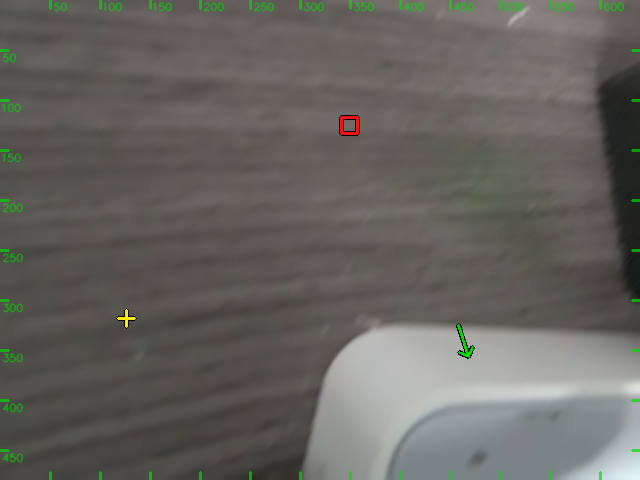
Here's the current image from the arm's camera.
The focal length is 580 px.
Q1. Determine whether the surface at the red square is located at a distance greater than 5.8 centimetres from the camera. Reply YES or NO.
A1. YES

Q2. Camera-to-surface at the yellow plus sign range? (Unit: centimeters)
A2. 9.1 centimetres

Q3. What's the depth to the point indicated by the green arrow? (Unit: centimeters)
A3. 9.8 centimetres

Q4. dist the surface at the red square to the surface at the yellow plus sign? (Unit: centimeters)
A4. 4.0 centimetres

